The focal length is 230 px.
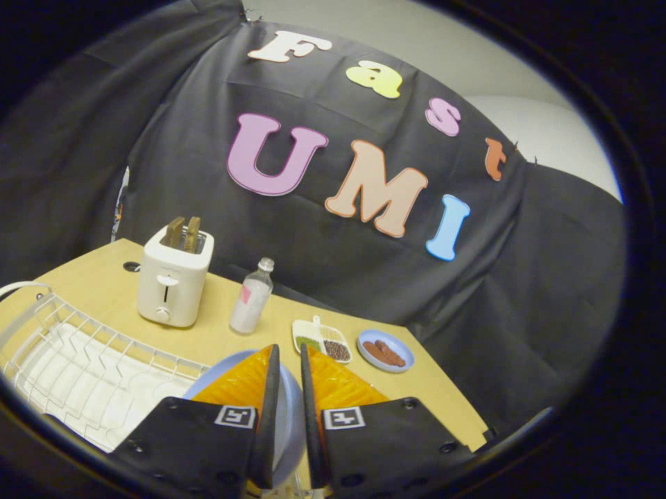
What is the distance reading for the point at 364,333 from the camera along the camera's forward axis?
64.4cm

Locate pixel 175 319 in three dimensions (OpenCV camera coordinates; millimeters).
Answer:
(-302, 156, 344)

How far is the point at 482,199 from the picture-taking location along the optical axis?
917 millimetres

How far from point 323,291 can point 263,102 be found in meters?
0.87

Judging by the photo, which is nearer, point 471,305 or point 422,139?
point 422,139

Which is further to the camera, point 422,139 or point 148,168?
point 422,139

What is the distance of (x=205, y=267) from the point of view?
14.23 inches

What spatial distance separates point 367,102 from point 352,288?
867mm

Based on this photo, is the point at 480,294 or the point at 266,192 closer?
the point at 266,192

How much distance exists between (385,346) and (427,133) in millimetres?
959

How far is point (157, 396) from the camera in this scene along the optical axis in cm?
17.4

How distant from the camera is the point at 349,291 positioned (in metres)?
0.89

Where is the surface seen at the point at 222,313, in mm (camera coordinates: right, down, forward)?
(-265, 180, 485)

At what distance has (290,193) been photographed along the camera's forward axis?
755mm

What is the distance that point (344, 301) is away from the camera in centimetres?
89.7

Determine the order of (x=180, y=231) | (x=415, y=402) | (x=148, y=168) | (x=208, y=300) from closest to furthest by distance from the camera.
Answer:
1. (x=415, y=402)
2. (x=180, y=231)
3. (x=208, y=300)
4. (x=148, y=168)

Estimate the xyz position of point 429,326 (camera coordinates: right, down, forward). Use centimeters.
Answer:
(48.4, 41.4, 97.9)

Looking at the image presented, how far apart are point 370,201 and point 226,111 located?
66.3cm

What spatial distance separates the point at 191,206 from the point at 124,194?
317 millimetres

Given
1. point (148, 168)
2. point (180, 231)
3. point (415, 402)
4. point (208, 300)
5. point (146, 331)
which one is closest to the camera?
point (415, 402)

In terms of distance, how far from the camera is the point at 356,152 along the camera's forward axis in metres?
0.76

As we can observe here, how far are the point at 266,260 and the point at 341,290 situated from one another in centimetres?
50.1

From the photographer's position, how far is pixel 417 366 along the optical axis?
596mm
